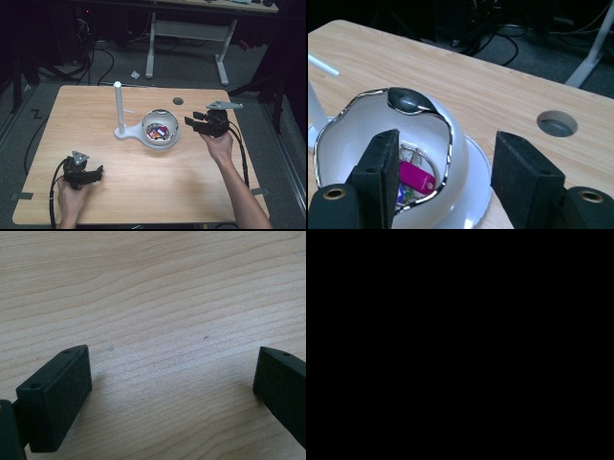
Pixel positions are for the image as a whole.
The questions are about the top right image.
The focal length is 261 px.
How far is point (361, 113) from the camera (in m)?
0.261
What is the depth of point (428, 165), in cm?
27.7
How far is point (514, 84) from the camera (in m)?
0.398
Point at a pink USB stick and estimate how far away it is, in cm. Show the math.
Pixel: (417, 178)
Edge pixels: (411, 187), (421, 168)
Size in the image = sqrt((421 - 411)**2 + (187 - 168)**2) = 21 px
Physical size ~ 2.2 cm
Depth = focal length * physical size / size in the image = 261 * 2.2 / 21 = 27.3 cm
